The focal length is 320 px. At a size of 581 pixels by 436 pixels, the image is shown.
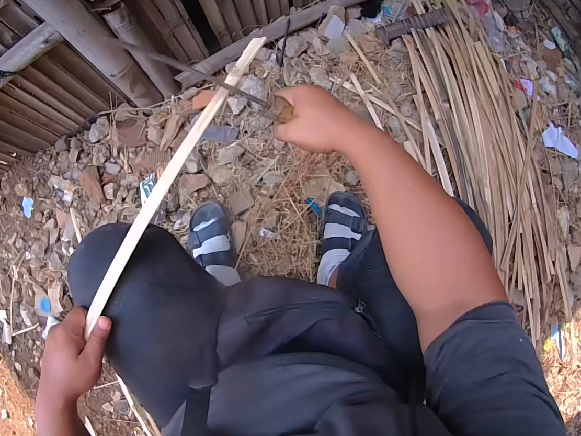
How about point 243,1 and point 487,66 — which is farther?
point 487,66

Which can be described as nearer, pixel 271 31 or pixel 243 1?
pixel 243 1

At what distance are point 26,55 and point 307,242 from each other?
2.356ft

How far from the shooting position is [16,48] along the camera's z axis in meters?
0.372

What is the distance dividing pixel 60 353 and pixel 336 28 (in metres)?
0.937

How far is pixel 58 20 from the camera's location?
1.227 ft

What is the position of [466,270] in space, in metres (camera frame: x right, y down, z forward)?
(0.175, 0.050, 0.281)

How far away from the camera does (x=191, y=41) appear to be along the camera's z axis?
66.8 centimetres

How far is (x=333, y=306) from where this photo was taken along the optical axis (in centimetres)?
36.2

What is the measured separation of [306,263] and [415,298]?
428 millimetres

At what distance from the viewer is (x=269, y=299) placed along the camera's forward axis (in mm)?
372

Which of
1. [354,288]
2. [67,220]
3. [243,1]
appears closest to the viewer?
[354,288]

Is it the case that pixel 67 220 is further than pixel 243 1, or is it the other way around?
pixel 67 220

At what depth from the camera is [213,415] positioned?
0.279 metres

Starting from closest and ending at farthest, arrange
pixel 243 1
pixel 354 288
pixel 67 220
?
pixel 354 288 < pixel 243 1 < pixel 67 220

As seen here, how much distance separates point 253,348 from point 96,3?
2.054 ft

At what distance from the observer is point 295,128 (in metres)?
0.373

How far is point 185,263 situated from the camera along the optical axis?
0.411 m

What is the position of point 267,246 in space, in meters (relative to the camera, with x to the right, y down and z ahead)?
(-0.050, 0.064, 0.721)

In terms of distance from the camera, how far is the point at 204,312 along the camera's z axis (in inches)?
13.74

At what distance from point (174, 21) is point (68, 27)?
0.829 feet

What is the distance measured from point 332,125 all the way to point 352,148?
0.037 metres

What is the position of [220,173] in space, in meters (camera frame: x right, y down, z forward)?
(-0.168, -0.107, 0.760)
